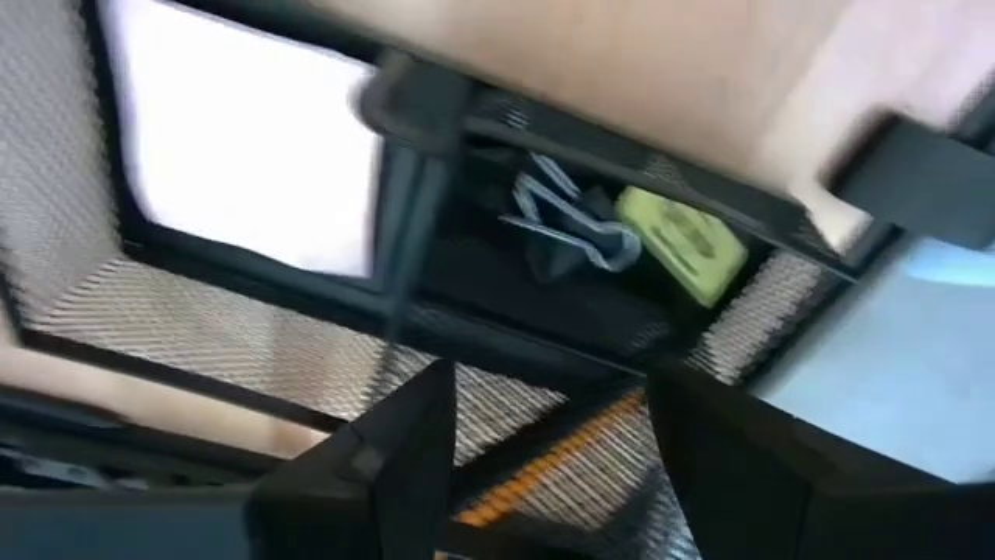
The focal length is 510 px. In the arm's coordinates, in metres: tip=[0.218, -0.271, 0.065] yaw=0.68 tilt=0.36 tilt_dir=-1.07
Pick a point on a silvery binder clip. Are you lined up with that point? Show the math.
Silvery binder clip: at (563, 226)
Spot straight below the gripper: (547, 240)
Gap right in the image ≈ 0.004 m
Gap up in the image ≈ 0.005 m
Image right, in the arm's axes = (cos(yaw), sin(yaw)) = (cos(0.68), sin(0.68)) = (0.778, 0.629)
Image up, in the arm's axes = (-sin(yaw), cos(yaw)) = (-0.629, 0.778)
Move = gap right * image right + gap up * image up = 0.004 * (0.778, 0.629) + 0.005 * (-0.629, 0.778) = (0.000, 0.006) m
New position = tip + move = (0.218, -0.271) + (0.000, 0.006) = (0.218, -0.265) m
Distance to move = sqrt(0.000^2 + 0.006^2) = 0.006 m
Lined up (within 0.02 m)? 0.006 < 0.02, so yes
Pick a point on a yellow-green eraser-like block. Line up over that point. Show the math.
Yellow-green eraser-like block: at (683, 246)
Spot straight below the gripper: (547, 240)
Gap right in the image ≈ 0.037 m
Gap up in the image ≈ 0.004 m
Image right, in the arm's axes = (cos(yaw), sin(yaw)) = (cos(0.68), sin(0.68)) = (0.778, 0.629)
Image up, in the arm's axes = (-sin(yaw), cos(yaw)) = (-0.629, 0.778)
Move = gap right * image right + gap up * image up = 0.037 * (0.778, 0.629) + 0.004 * (-0.629, 0.778) = (0.026, 0.026) m
New position = tip + move = (0.218, -0.271) + (0.026, 0.026) = (0.244, -0.245) m
Distance to move = sqrt(0.026^2 + 0.026^2) = 0.037 m
Lined up to begin with (within 0.02 m)? 0.037 >= 0.02, so no
